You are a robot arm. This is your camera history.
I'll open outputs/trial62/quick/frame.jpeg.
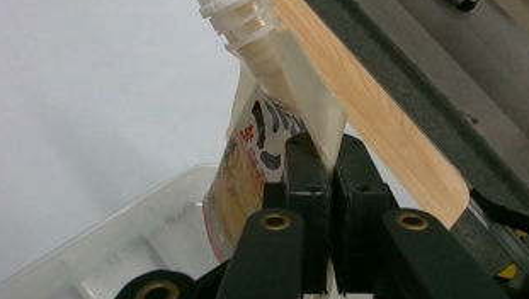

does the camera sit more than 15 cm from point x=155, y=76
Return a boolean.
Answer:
true
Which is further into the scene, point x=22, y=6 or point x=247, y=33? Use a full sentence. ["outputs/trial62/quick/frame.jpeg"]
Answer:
Between point x=22, y=6 and point x=247, y=33, the more distant from the lens is point x=22, y=6.
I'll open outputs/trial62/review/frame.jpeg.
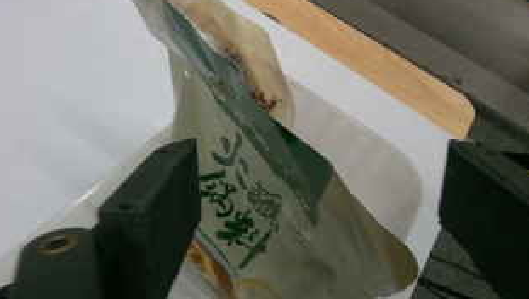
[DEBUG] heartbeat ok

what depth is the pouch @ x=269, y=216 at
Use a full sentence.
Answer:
Measured from the camera, the pouch @ x=269, y=216 is 15.1 cm away.
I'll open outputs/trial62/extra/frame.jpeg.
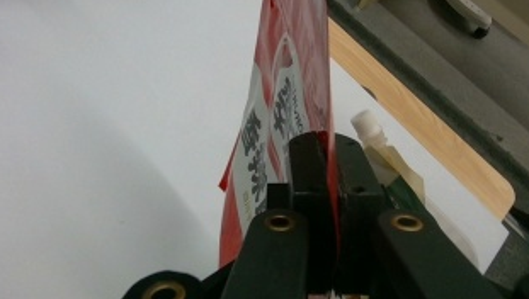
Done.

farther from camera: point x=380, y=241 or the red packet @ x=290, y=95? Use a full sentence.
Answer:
Of point x=380, y=241 and the red packet @ x=290, y=95, the more distant from the viewpoint is the red packet @ x=290, y=95.
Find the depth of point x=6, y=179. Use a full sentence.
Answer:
From the viewpoint of this photo, point x=6, y=179 is 34.7 cm away.
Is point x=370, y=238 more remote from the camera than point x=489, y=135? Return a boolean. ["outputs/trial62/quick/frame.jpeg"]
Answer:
false
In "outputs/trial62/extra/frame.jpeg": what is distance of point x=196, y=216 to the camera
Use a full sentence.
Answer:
The z-distance from the camera to point x=196, y=216 is 36.7 cm.
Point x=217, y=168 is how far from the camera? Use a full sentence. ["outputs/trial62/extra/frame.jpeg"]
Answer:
Point x=217, y=168 lies at roughly 39.7 cm from the camera.
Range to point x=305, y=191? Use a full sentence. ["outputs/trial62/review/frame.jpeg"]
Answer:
In camera coordinates, point x=305, y=191 has a depth of 12.0 cm.
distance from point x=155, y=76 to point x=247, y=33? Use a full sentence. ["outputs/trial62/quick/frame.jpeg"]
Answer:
The actual distance between point x=155, y=76 and point x=247, y=33 is close to 24.2 cm.
